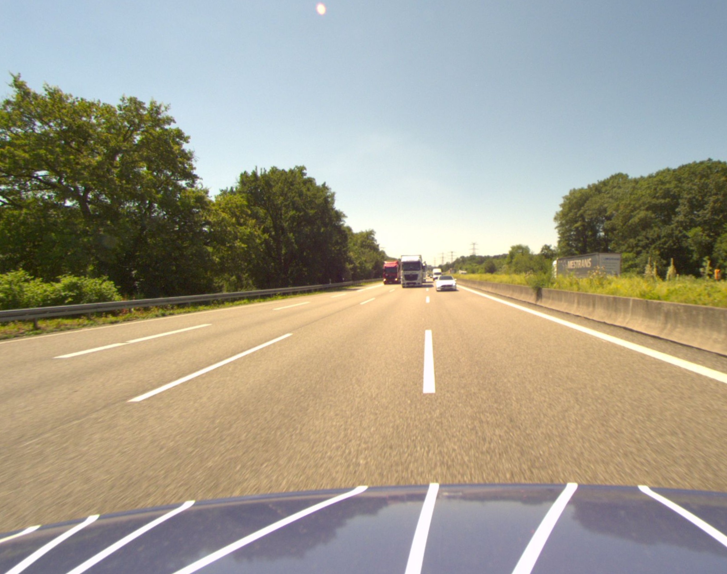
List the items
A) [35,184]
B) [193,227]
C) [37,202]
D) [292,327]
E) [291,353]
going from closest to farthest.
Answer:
[291,353]
[292,327]
[193,227]
[35,184]
[37,202]

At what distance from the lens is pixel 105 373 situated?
8.44 meters

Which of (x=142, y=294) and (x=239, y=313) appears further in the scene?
(x=142, y=294)

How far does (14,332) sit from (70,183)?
19020 millimetres

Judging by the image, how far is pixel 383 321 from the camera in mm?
14755

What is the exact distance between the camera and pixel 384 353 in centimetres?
876

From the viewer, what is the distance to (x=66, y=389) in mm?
7391

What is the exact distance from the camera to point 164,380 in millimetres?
7648

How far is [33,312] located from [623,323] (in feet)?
66.1

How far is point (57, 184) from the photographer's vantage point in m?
29.5

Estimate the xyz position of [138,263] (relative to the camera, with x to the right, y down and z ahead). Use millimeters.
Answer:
(-14266, -1553, 29798)

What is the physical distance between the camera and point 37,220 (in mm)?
26172

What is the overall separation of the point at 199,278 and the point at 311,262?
65.2 ft

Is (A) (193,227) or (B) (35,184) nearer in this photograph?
(A) (193,227)

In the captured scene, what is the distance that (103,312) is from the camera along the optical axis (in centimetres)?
1731

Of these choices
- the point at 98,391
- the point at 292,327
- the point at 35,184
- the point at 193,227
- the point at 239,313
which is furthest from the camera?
the point at 35,184

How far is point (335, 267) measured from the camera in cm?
7159

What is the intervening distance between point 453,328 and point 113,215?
2451cm

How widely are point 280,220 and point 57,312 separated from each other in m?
39.2

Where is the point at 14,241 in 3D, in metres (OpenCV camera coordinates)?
(-18.56, -2.49, 26.08)

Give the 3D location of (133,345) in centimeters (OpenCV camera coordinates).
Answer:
(-582, 151, 1197)

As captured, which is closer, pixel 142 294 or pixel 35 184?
pixel 142 294

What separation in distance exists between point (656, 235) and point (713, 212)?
10.2 meters
